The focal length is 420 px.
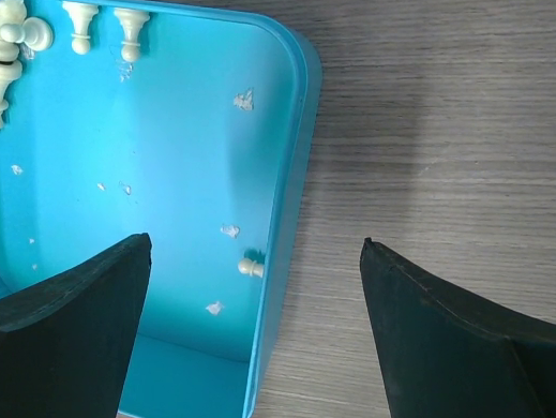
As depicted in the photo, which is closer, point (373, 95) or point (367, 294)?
point (367, 294)

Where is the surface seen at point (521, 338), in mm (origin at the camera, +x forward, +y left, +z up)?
(66, -38, -20)

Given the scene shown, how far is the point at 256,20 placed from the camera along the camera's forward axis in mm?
133

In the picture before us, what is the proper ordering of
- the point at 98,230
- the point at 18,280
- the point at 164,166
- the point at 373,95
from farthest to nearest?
1. the point at 18,280
2. the point at 98,230
3. the point at 164,166
4. the point at 373,95

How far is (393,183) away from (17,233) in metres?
0.22

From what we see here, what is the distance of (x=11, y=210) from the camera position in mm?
245

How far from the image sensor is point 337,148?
0.648 feet

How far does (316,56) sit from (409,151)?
60mm

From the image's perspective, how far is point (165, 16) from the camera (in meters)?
0.19

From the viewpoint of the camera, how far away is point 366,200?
8.01 inches

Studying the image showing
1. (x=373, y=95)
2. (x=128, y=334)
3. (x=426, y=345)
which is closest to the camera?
(x=426, y=345)

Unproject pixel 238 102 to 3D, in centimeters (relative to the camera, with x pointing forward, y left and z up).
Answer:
(19.8, 1.9, 5.1)

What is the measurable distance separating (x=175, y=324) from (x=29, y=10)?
186 millimetres

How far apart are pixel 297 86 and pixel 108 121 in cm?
12.2

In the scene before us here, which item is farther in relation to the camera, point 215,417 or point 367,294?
point 215,417

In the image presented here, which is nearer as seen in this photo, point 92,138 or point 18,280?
point 92,138

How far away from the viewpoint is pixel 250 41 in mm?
187

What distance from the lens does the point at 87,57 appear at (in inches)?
8.02

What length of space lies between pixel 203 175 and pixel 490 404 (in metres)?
0.17

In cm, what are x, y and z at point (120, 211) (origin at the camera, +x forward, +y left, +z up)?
(23.0, 8.8, -0.1)

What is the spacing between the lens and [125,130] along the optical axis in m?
0.21

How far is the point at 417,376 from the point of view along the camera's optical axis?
10.0 centimetres

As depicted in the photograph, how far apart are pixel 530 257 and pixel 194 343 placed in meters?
0.18
